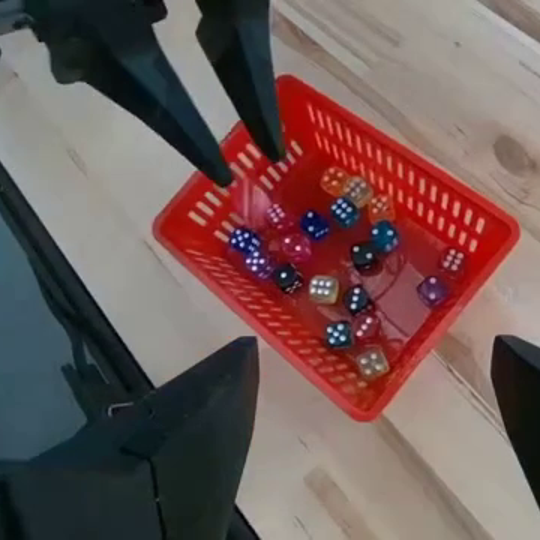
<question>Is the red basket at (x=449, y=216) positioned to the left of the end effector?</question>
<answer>no</answer>
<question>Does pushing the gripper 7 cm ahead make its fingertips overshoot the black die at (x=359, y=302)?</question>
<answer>no</answer>
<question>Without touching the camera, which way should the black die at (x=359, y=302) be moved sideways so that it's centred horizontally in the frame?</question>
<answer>left</answer>
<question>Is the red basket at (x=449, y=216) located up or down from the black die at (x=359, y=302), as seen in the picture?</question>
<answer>up</answer>
